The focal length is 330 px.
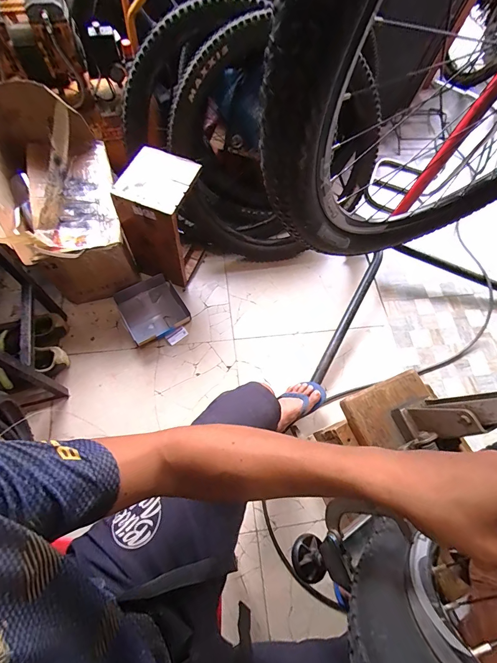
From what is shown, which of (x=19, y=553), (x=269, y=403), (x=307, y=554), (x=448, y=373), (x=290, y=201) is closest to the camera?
(x=19, y=553)

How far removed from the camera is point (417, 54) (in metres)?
1.340

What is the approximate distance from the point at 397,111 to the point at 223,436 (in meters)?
1.759

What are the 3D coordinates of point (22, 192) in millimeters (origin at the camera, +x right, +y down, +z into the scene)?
(-691, -424, 1004)

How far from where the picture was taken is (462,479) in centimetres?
23.5

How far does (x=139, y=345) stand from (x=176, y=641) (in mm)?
842

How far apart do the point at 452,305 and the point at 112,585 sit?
136.9cm

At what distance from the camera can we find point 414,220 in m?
0.599

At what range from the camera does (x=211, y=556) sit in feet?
1.514

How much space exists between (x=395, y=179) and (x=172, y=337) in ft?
4.290

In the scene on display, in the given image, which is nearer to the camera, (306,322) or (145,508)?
(145,508)

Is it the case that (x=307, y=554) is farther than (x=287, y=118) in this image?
Yes

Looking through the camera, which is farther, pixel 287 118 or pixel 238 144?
pixel 238 144

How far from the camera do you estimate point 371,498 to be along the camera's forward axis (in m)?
0.255

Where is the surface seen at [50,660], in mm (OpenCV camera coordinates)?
(-140, 233, 232)

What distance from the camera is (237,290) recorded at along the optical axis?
4.132 ft

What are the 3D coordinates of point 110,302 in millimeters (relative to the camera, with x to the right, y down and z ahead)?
(-491, -105, 1169)

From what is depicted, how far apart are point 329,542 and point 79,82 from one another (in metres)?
1.376

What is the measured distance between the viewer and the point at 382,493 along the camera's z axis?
250 mm

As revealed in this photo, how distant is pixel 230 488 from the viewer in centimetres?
32.7

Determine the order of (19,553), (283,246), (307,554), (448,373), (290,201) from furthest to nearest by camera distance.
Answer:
1. (283,246)
2. (448,373)
3. (307,554)
4. (290,201)
5. (19,553)

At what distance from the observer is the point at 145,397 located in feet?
3.495

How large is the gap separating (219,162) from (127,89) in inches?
13.63
